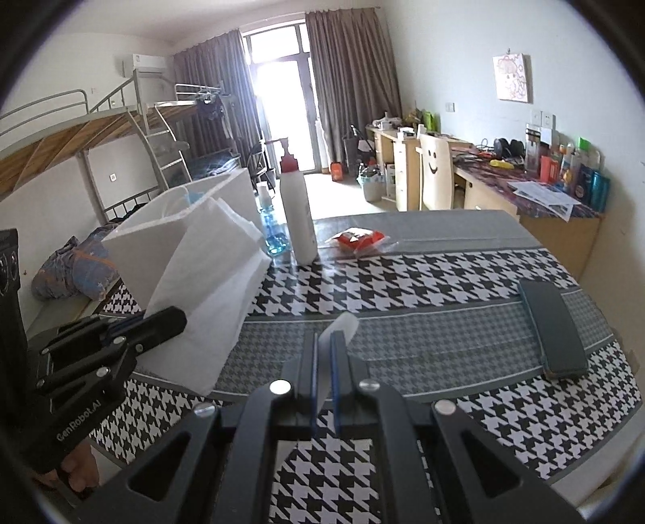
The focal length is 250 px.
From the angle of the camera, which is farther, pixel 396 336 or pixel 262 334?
pixel 262 334

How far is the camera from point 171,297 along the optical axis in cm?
13.2

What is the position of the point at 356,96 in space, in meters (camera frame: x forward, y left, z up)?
(2.877, -0.486, 2.579)

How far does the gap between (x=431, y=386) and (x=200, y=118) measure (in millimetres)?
4330

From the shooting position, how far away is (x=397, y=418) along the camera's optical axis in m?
0.062

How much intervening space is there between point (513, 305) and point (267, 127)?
396.2 cm

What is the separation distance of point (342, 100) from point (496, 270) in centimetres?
361.7

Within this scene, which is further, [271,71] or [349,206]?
[271,71]

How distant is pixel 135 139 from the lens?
83.60 inches

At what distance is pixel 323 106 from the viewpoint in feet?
9.817

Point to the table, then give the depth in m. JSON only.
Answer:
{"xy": [423, 282], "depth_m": 0.324}

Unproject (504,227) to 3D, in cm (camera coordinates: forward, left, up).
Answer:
(41.5, -38.7, 10.0)

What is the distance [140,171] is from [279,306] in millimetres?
3351

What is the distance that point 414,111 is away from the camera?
2.259 meters

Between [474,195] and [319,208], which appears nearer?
[474,195]

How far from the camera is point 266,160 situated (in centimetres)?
331.9

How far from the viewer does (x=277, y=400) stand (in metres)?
0.072

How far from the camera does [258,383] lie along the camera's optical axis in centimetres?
23.4
